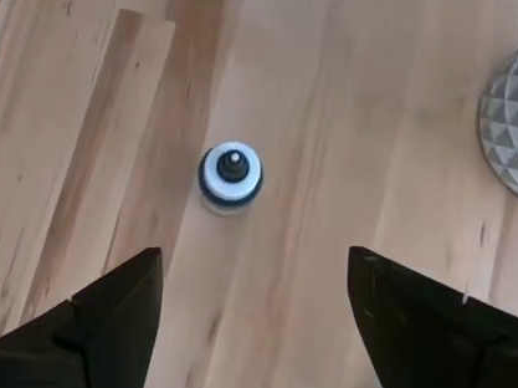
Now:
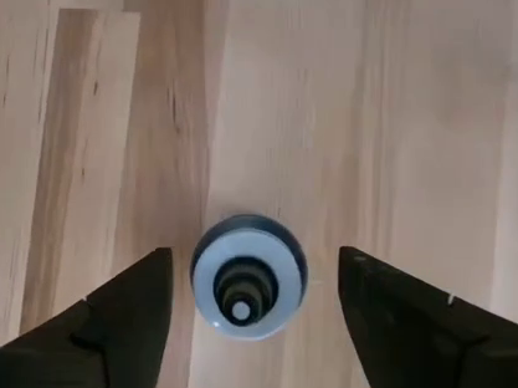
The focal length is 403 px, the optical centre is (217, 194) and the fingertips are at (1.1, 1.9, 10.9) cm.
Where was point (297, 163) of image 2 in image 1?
[264, 141]
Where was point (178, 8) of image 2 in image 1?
[202, 24]
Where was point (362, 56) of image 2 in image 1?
[315, 81]
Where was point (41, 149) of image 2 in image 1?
[90, 99]
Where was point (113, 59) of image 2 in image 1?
[152, 48]
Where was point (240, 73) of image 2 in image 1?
[236, 75]
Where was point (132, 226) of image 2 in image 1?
[145, 164]
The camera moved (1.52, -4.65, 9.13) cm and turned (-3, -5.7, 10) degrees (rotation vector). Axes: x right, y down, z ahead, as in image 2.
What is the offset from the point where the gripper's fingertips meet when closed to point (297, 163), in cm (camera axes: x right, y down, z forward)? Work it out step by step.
Match in image 1: (264, 141)
Lens distortion: small
Without the rotation = (264, 141) rotated by (3, 5.7, -10) degrees = (294, 107)
Shift in y = 107 − 163 = -56 px
Pixels from centre = 107 − 194 = -87 px
Depth = (focal length × move down − pixels from centre × move ahead) ÷ shift = (403 × (-4.65) − (-87) × 9.13) ÷ (-56) = (-1873.95 − (-794.31)) ÷ (-56) = -1079.64 ÷ (-56) = 19.3 cm
Right of the camera = (x − centre x) × depth ÷ focal length = (297 − 217) × 19.3 ÷ 403 = 3.8 cm
Down from the camera = (y − centre y) × depth ÷ focal length = (163 − 194) × 19.3 ÷ 403 = -1.5 cm
From the fingertips = (right, down, depth) − fingertips = (3.8, -1.5, 19.3) − (1.1, 1.9, 10.9) = (2.7, -3.4, 8.4) cm
Between the fingers? no
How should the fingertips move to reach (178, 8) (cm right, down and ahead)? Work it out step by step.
Match in image 1: (202, 24)
Lens distortion: small
Without the rotation = (202, 24) rotated by (3, 5.7, -10) degrees = (210, 1)
Shift in x = 210 − 178 = 32 px
Pixels from centre = 210 − 217 = -7 px
Depth = (focal length × move right − pixels from centre × move ahead) ÷ shift = (403 × 1.52 − (-7) × 9.13) ÷ 32 = (612.56 − (-63.91)) ÷ 32 = 676.47 ÷ 32 = 21.1 cm
Right of the camera = (x − centre x) × depth ÷ focal length = (178 − 217) × 21.1 ÷ 403 = -2.0 cm
Down from the camera = (y − centre y) × depth ÷ focal length = (8 − 194) × 21.1 ÷ 403 = -9.7 cm
From the fingertips = (right, down, depth) − fingertips = (-2.0, -9.7, 21.1) − (1.1, 1.9, 10.9) = (-3.1, -11.6, 10.2) cm
Between the fingers? no
